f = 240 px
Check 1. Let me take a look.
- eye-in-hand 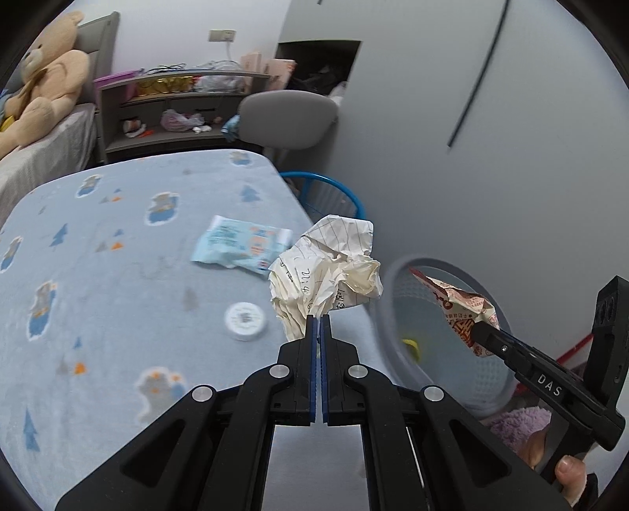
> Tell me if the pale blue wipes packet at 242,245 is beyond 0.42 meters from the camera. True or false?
False.
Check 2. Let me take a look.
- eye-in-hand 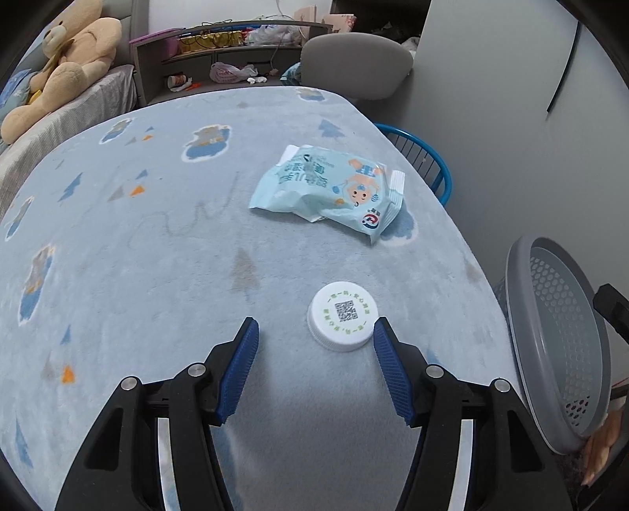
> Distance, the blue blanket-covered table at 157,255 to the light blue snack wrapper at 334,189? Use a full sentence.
The distance from the blue blanket-covered table at 157,255 to the light blue snack wrapper at 334,189 is 0.132 meters.
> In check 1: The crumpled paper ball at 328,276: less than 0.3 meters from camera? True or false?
True.
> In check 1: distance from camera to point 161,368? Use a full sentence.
In camera coordinates, point 161,368 has a depth of 0.173 meters.
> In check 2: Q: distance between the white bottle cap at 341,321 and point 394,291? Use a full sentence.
The vector from the white bottle cap at 341,321 to point 394,291 has a length of 0.048 meters.
